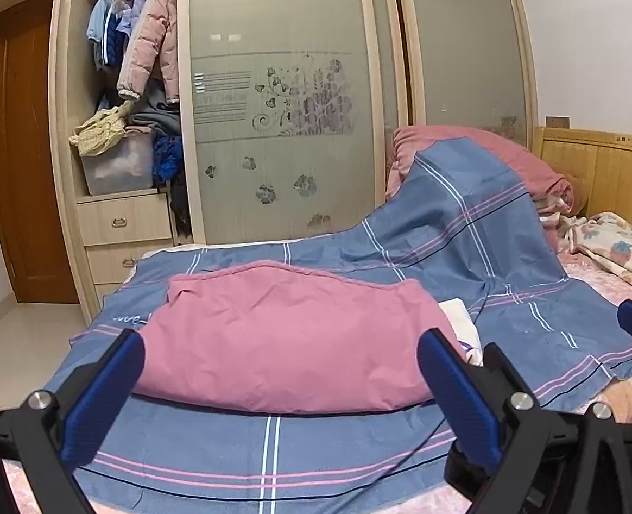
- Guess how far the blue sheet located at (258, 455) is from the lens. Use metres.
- 0.364 m from the camera.
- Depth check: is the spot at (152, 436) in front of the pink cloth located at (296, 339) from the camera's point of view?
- Yes.
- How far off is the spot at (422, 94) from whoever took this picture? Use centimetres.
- It's about 130.8 cm away.
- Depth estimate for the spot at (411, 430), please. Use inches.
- Looks like 16.0 in.
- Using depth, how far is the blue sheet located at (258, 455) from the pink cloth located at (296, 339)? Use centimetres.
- About 18.5 cm apart.
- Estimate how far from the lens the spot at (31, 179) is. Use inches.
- Approximately 55.3 in.
